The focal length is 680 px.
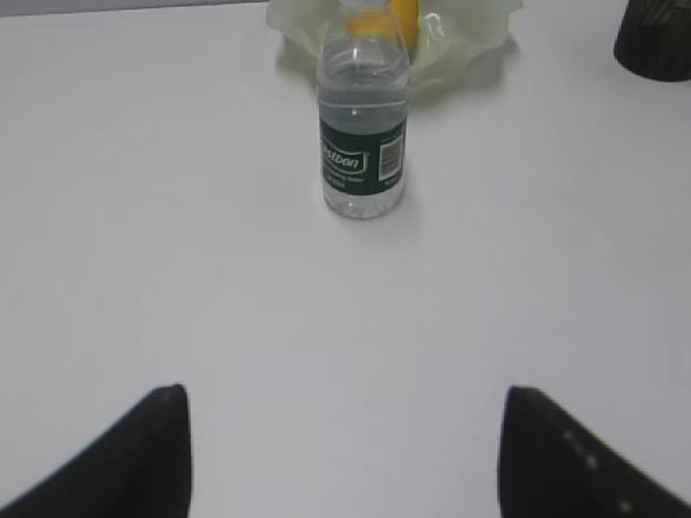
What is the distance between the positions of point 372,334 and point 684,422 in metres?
0.18

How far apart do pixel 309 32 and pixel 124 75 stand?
169mm

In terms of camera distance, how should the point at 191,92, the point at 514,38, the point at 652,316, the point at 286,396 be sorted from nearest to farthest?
the point at 286,396, the point at 652,316, the point at 191,92, the point at 514,38

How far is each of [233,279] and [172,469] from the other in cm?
34.3

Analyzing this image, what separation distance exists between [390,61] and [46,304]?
0.861ft

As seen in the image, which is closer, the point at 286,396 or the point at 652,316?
the point at 286,396

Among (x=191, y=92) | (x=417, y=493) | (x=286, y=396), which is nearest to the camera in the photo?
(x=417, y=493)

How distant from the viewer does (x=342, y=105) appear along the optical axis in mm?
418

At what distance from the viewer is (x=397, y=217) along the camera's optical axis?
0.48 m

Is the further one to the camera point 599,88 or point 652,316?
point 599,88

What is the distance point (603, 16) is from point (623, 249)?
1.015 feet

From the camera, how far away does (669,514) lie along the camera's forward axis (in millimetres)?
80

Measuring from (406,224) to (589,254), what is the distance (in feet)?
0.40

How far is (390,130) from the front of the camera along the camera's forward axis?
43.3cm

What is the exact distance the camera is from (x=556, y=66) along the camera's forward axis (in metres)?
0.61

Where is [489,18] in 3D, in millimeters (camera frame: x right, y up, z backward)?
(126, 210, -604)

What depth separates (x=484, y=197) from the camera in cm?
49.9

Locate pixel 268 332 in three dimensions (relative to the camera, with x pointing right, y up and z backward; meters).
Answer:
(-0.047, -0.045, -0.418)

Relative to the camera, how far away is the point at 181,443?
11.3 centimetres

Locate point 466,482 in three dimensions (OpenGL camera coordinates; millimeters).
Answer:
(62, -114, -355)

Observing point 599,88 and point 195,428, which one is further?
point 599,88

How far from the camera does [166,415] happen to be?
0.343ft

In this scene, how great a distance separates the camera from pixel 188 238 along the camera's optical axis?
47.2 centimetres
